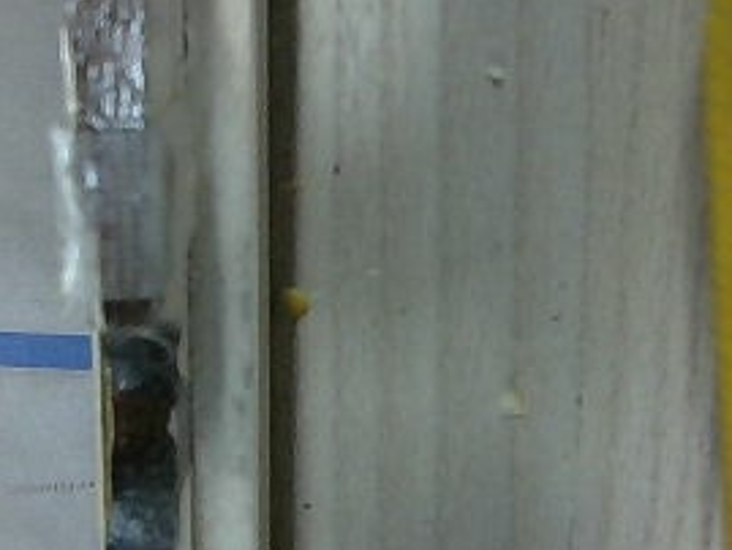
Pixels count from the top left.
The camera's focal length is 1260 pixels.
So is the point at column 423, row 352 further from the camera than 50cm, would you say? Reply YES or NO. NO.
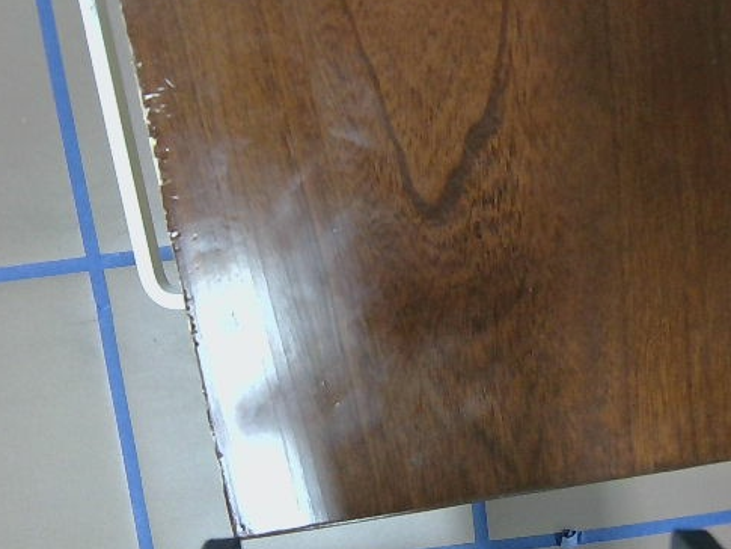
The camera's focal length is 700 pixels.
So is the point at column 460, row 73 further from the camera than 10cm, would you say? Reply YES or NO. YES.
